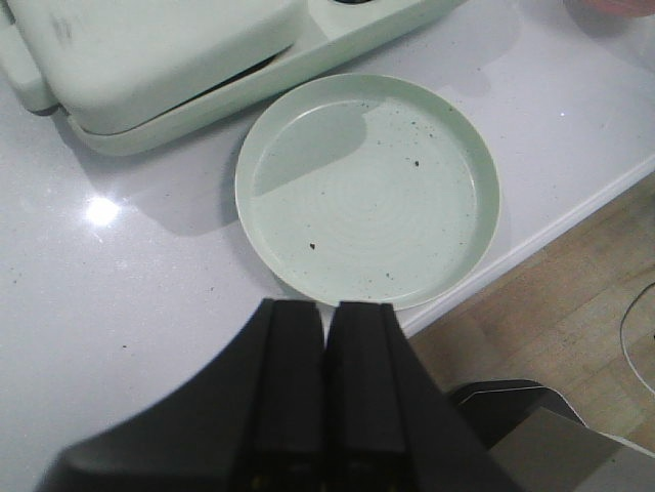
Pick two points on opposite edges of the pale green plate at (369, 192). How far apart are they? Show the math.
Real size ≈ 18.7 cm
Edge pixels: (235, 184), (499, 197)
Apparent size = √((499 − 235)² + (197 − 184)²) = 264 px
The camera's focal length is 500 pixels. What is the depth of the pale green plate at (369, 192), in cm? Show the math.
Depth = focal length × real size / apparent size = 500 × 18.7 / 264 = 35.4 cm
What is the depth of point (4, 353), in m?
0.314
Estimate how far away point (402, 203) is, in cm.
37.0
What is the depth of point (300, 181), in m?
0.370
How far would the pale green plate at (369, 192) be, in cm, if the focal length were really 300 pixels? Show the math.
Depth = focal length × real size / apparent size = 300 × 18.7 / 264 = 21.2 cm
